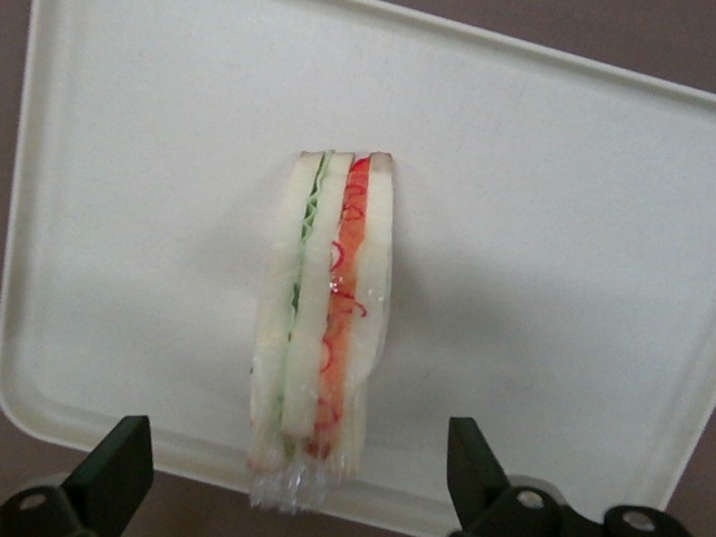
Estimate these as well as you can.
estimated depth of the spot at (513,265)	26.2 centimeters
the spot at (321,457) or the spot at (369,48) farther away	the spot at (369,48)
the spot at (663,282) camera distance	26.3 centimeters
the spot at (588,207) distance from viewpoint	25.4 centimeters
